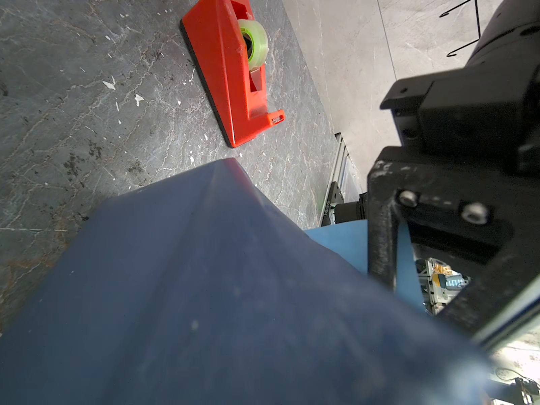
1. What's the distance from my viewpoint to the point at (x=442, y=47), in inches? Just the number.
21.9
2. What depth does the camera see the point at (x=143, y=139) at, in inches? Just the number.
7.8
3. Distance of the point at (x=388, y=155) from the lens, in inches? Just the number.
4.1
4. Depth of the point at (x=200, y=125) from the viewer, in inches? Just the number.
10.2
5. Which sits further from the lens, the point at (x=57, y=153) or the point at (x=139, y=64)?
point at (x=139, y=64)
6. how far is it the point at (x=442, y=47) to the point at (x=388, y=155)
Use inches. Just the number.
25.9
7. Is it more than 12 inches from the camera to the point at (x=384, y=39)?
Yes
8. Compute the norm of the vector from the point at (x=200, y=125) to the point at (x=139, y=64). Use inches. Just the number.
3.1
